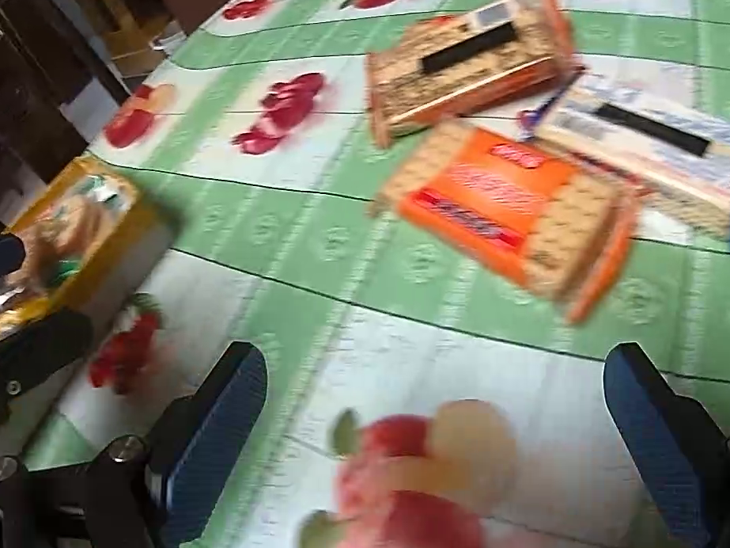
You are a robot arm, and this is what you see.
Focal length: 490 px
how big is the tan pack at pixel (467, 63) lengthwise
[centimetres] 12.3 centimetres
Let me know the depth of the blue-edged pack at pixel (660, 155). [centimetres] 19.5 centimetres
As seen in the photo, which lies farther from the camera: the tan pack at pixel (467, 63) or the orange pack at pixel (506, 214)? The tan pack
